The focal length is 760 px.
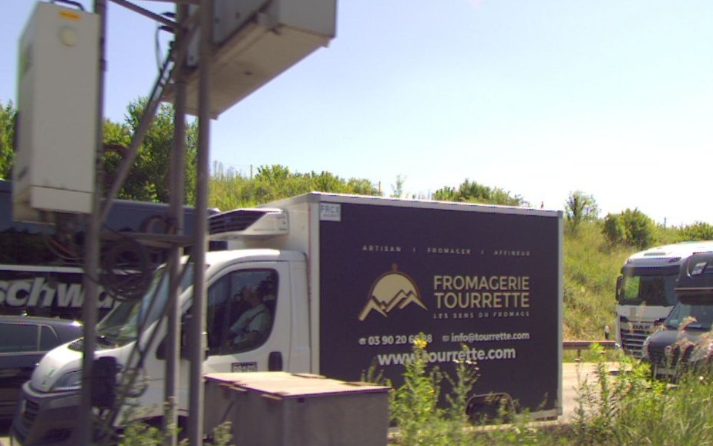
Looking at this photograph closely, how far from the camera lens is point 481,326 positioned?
301 inches

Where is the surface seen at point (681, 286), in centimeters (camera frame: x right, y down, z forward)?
(784, 149, 1844)

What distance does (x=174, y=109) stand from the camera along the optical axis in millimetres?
3241

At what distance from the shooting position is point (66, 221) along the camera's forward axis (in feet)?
10.2

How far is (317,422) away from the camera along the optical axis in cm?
309

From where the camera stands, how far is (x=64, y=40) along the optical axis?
118 inches

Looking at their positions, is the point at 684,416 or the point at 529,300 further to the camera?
the point at 529,300

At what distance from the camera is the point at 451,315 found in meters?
7.55

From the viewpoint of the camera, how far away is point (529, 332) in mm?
8082

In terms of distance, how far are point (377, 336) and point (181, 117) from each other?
4196 millimetres

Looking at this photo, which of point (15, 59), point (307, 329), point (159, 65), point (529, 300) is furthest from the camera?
point (529, 300)

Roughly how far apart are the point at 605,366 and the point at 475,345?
207 cm

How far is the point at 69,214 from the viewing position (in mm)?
3091

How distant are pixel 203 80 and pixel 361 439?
1.78 meters

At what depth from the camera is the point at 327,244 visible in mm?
6850

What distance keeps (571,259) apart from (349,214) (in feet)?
9.63

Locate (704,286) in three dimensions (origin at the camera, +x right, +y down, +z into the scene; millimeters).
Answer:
(8219, 1464, 18006)

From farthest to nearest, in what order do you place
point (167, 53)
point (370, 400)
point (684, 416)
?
point (684, 416)
point (167, 53)
point (370, 400)

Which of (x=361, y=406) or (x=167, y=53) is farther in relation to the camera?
(x=167, y=53)

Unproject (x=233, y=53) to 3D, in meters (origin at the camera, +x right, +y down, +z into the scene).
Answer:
(-0.54, -0.70, 3.38)

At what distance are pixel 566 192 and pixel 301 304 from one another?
43.7 m

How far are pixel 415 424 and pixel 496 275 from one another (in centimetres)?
416

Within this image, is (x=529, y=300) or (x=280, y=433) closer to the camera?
(x=280, y=433)
